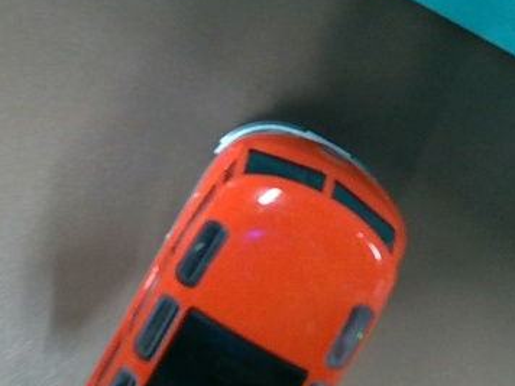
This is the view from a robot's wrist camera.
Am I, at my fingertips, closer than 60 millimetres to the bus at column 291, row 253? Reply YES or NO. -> NO
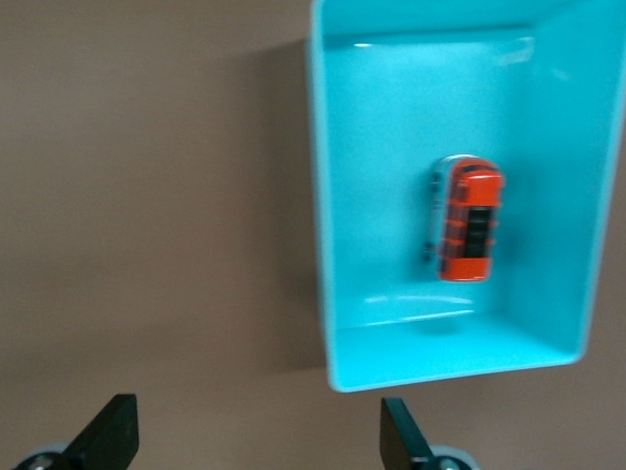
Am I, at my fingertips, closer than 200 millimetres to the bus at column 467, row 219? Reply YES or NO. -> NO
